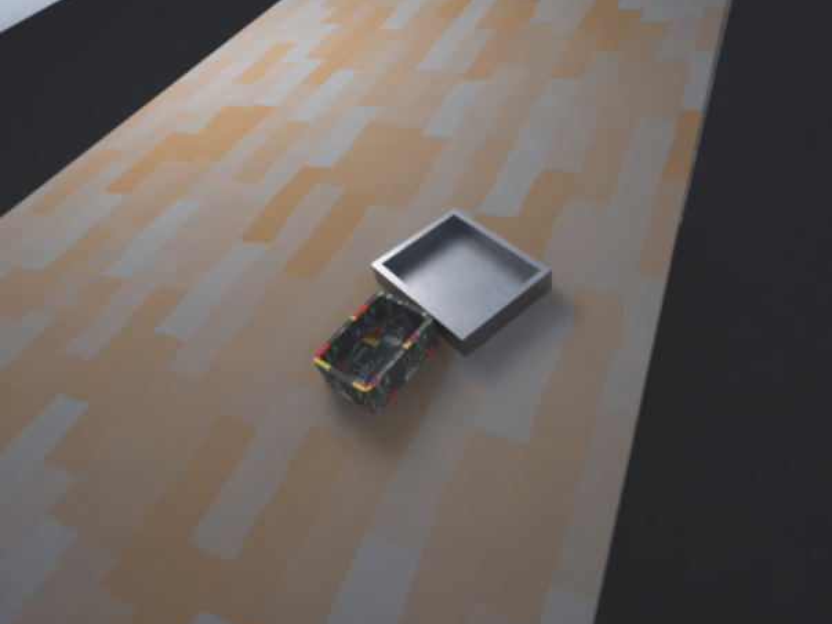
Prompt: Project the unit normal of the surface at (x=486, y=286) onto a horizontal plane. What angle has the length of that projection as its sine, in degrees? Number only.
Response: 0

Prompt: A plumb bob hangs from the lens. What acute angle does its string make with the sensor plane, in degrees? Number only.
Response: 48

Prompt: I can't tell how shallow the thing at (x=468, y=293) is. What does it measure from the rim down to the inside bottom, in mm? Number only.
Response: 24

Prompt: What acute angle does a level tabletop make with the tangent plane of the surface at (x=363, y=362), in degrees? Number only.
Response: 0

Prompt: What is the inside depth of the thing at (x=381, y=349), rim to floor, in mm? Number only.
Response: 36

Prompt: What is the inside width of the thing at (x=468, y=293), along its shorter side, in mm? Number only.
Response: 122

